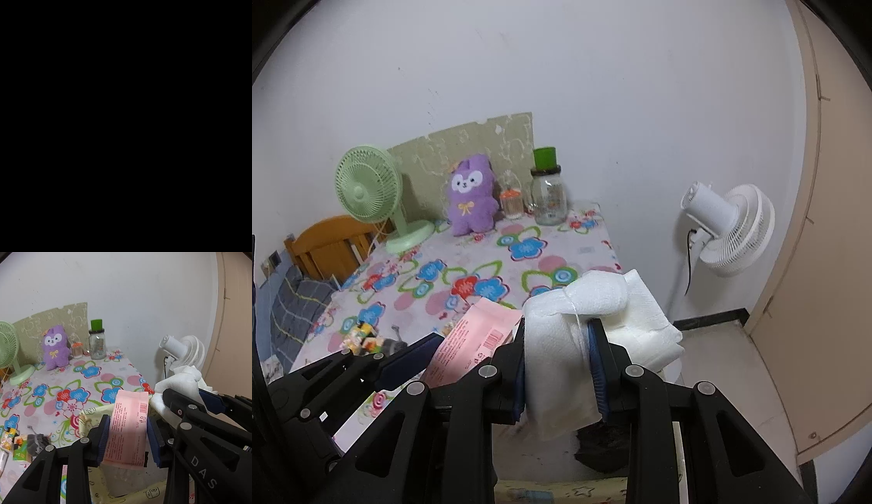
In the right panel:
**Work out how far the folded white tissue wad located at (x=581, y=310) is from the camera's viewpoint. (Unit: centimetres)**
Close to 10.3cm.

**How far is the point at (x=495, y=221) from where the picture was taken in centimetres?**
Depth: 64.2cm.

**How much distance lies between the point at (x=597, y=187) and the folded white tissue wad located at (x=581, y=310), point to point in centimetres?**
My estimate is 63.6cm.

**Which one is closer up, the point at (x=426, y=134) or the point at (x=552, y=420)?**
The point at (x=552, y=420) is in front.

**Given the point at (x=583, y=310) and the point at (x=487, y=100), return the one farther from the camera.**
That's the point at (x=487, y=100).

**Is the point at (x=597, y=187) at less than 40cm from the camera?**
no

**Along the viewing direction, how far away is the point at (x=614, y=213) in centimetres?**
The point at (x=614, y=213) sits about 72.7cm away.

